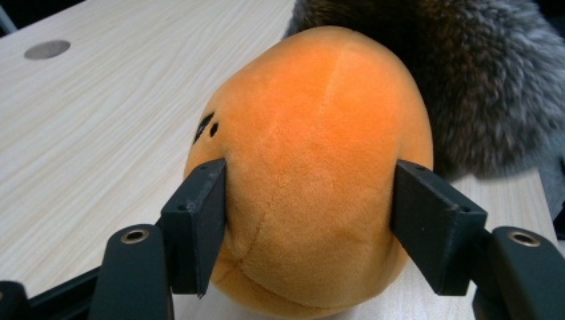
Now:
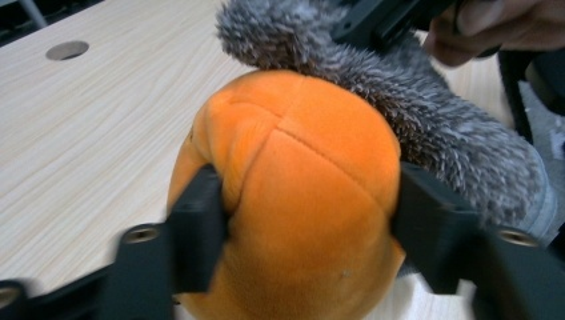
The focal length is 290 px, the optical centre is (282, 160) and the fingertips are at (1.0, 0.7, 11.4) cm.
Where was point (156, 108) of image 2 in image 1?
[147, 100]
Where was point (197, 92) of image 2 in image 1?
[190, 82]
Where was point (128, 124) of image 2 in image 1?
[118, 117]
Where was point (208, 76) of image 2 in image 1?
[200, 66]
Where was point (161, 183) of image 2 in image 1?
[158, 173]
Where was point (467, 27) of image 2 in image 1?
out of view
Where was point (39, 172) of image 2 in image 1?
[22, 171]
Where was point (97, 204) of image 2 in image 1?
[89, 200]
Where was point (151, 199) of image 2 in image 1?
[148, 190]
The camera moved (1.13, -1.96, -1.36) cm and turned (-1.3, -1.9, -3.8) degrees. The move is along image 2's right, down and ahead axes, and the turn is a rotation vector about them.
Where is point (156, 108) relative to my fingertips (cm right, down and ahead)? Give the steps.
Match in image 1: (147, 100)
Lens distortion: small
With the camera's turn undone = (147, 100) rotated by (1.3, 1.9, 3.8) degrees = (162, 86)
Shift in y = 86 - 108 = -22 px
Pixels from centre = 86 - 160 = -74 px
Depth = (focal length * move down - pixels from centre * move ahead) / shift = (290 * (-1.96) - (-74) * (-1.36)) / (-22) = (-568.4 - 100.64) / (-22) = -669.04 / (-22) = 30.4 cm
Right of the camera = (x - centre x) * depth / focal length = (156 - 282) * 30.4 / 290 = -13.2 cm
Down from the camera = (y - centre y) * depth / focal length = (108 - 160) * 30.4 / 290 = -5.5 cm
From the fingertips = (right, down, depth) - fingertips = (-13.2, -5.5, 30.4) - (1.0, 0.7, 11.4) = (-14.2, -6.2, 19.0) cm
Between the fingers? no
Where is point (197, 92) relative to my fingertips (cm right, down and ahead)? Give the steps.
Match in image 1: (190, 82)
Lens distortion: small
With the camera's turn undone = (190, 82) rotated by (1.3, 1.9, 3.8) degrees = (205, 70)
Shift in y = 70 - 92 = -22 px
Pixels from centre = 70 - 160 = -90 px
Depth = (focal length * move down - pixels from centre * move ahead) / shift = (290 * (-1.96) - (-90) * (-1.36)) / (-22) = (-568.4 - 122.4) / (-22) = -690.8 / (-22) = 31.4 cm
Right of the camera = (x - centre x) * depth / focal length = (197 - 282) * 31.4 / 290 = -9.2 cm
Down from the camera = (y - centre y) * depth / focal length = (92 - 160) * 31.4 / 290 = -7.4 cm
From the fingertips = (right, down, depth) - fingertips = (-9.2, -7.4, 31.4) - (1.0, 0.7, 11.4) = (-10.2, -8.1, 20.0) cm
Between the fingers? no
